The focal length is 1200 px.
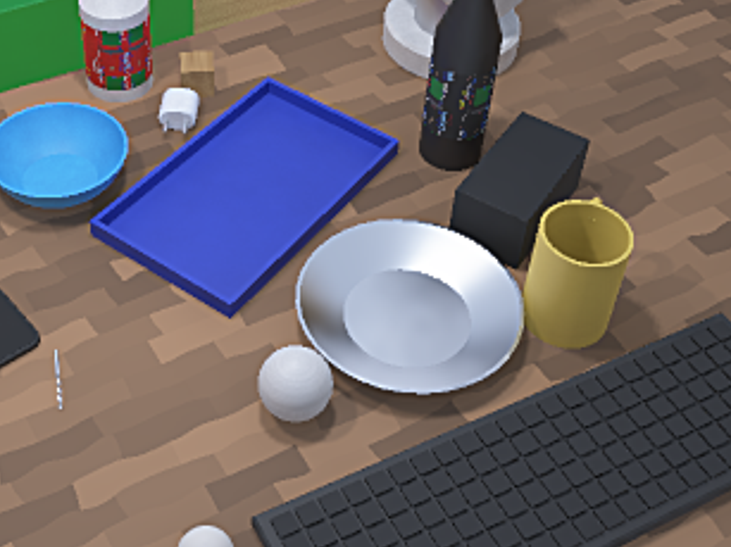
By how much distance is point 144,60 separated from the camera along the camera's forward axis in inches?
45.35

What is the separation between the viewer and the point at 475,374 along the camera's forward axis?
3.121 feet

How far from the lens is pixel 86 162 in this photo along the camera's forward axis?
1.10 m

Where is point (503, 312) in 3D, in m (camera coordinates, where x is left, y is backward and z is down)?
(-0.112, -1.002, 0.031)

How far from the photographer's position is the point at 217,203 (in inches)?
42.59

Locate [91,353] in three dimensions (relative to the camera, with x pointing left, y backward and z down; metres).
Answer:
(0.220, -0.961, 0.064)

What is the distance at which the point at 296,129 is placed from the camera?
115.8 cm

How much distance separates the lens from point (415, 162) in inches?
45.01

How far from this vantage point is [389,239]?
1049mm

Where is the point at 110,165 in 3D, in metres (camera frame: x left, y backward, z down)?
(0.234, -1.087, -0.099)

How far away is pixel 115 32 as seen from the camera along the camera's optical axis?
1107mm

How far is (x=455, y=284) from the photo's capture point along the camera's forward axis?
103.5cm
